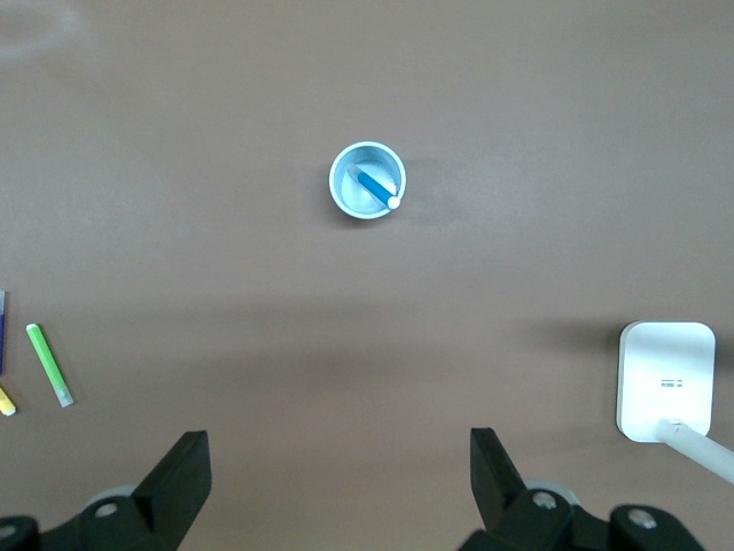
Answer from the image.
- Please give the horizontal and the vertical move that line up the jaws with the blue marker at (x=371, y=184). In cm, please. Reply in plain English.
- The in-plane displacement between the gripper axis and the blue marker at (x=371, y=184) amounts to 1.6 centimeters right and 12.9 centimeters up.
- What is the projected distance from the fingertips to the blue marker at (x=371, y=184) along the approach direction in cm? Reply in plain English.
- Measured along the approach axis, the fingertips are short of the blue marker at (x=371, y=184) by 40.7 centimeters.
